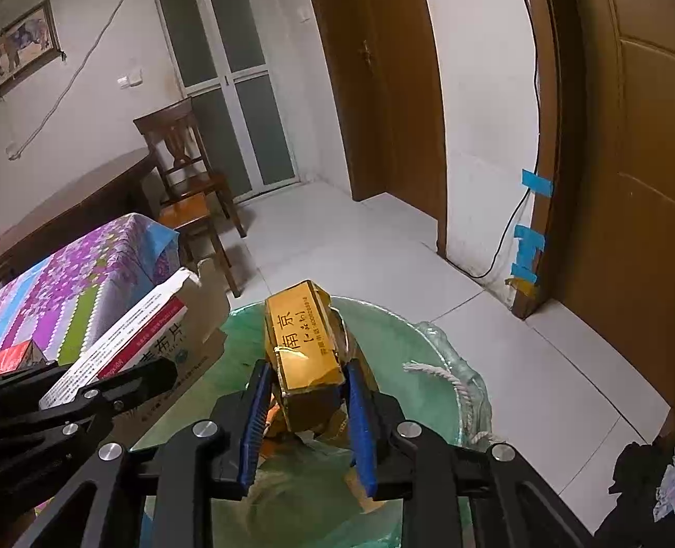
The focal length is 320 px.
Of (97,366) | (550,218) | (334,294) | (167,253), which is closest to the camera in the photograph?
(97,366)

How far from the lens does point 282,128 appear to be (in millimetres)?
2301

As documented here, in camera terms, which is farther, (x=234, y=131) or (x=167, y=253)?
(x=234, y=131)

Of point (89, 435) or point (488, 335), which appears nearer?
point (89, 435)

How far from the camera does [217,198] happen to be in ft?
6.700

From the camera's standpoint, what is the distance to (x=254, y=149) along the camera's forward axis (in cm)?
229.3

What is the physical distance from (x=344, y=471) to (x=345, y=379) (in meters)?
0.175

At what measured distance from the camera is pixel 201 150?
192.2 centimetres

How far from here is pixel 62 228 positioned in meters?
0.866

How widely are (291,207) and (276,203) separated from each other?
0.191 meters

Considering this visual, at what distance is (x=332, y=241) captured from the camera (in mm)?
1778

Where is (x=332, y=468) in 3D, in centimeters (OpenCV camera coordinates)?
(-0.1, 16.0, 22.8)

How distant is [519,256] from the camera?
1.008 metres

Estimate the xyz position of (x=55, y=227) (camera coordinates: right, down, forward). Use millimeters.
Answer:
(-1061, -192, 845)

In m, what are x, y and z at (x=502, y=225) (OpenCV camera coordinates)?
(0.614, -0.181, 1.061)

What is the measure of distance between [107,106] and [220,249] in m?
1.435

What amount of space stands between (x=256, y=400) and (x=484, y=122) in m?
1.134

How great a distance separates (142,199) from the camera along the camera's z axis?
183.4 cm

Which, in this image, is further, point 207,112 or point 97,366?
point 207,112

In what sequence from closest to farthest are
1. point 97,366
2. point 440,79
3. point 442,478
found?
point 442,478 < point 97,366 < point 440,79

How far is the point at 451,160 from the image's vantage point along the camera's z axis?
1.161 meters

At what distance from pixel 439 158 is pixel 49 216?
5.422 ft

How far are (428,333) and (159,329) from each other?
0.193 meters
